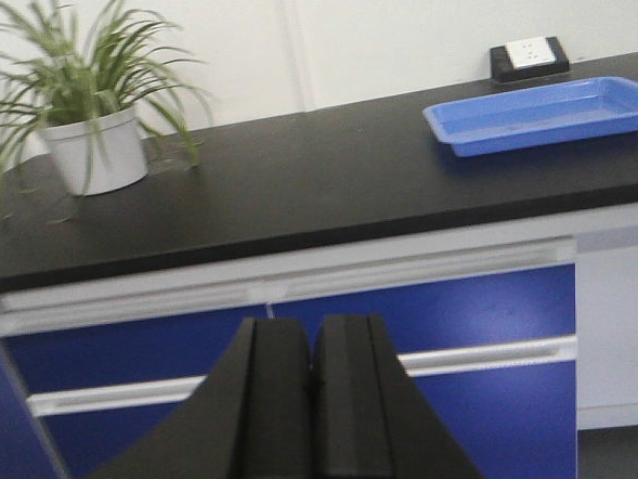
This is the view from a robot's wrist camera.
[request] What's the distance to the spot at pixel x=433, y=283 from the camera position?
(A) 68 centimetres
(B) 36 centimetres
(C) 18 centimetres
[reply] A
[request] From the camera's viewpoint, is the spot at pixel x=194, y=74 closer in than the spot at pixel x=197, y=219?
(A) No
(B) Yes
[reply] A
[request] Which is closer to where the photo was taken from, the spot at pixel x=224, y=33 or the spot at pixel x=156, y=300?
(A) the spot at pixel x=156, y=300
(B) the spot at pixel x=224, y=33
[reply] A
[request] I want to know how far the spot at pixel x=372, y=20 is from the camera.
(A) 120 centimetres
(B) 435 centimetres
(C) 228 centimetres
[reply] A
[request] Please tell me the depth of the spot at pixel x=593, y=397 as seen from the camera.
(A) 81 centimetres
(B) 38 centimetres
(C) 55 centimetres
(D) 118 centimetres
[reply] D
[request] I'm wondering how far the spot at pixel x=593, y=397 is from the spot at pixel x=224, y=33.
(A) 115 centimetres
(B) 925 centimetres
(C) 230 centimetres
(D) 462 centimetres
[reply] A
